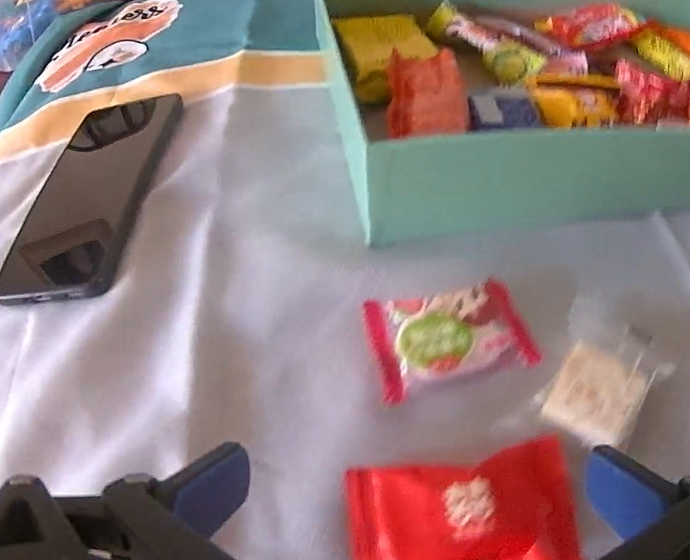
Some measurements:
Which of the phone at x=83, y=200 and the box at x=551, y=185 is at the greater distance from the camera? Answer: phone
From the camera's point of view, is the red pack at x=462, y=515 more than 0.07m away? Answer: Yep
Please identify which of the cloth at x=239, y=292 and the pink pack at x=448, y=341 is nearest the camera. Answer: pink pack
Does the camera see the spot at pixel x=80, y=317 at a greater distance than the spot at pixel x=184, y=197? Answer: Nope
